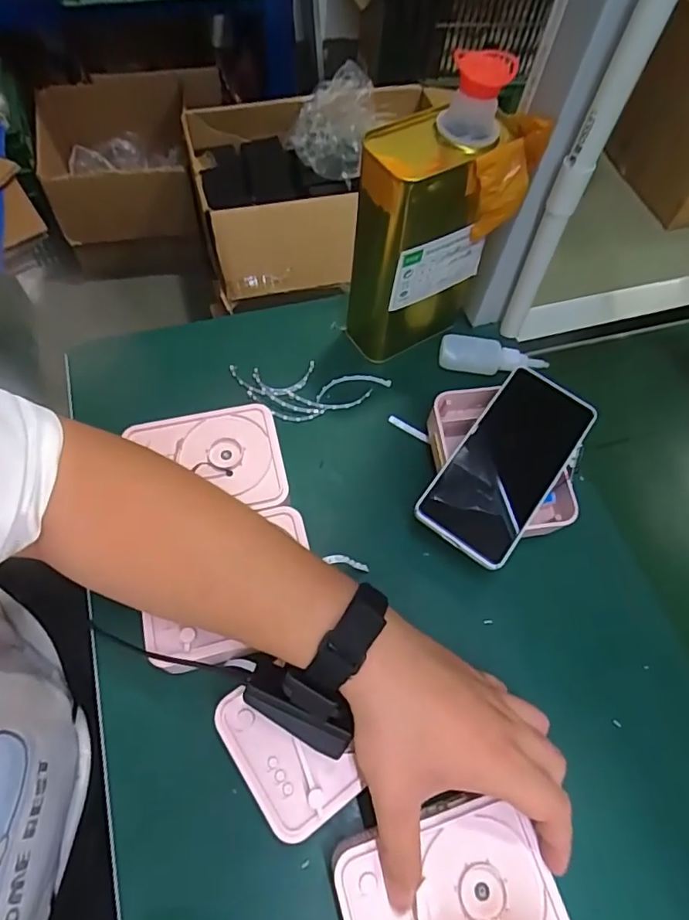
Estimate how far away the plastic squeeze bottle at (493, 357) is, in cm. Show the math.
Endpoints: (438, 350), (548, 365)
Real size ≈ 11.0 cm
Size in pixels = sqrt((548 - 438)^2 + (365 - 350)^2) = 111 px
Focal length ≈ 540 px
Depth = focal length * real size / size in pixels = 540 * 11.0 / 111 = 53.5 cm
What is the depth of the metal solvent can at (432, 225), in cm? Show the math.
Endpoints: (463, 56), (390, 358)
Real size ≈ 26.6 cm
Size in pixels = sqrt((463 - 390)^2 + (358 - 56)^2) = 311 px
Depth = focal length * real size / size in pixels = 540 * 26.6 / 311 = 46.2 cm
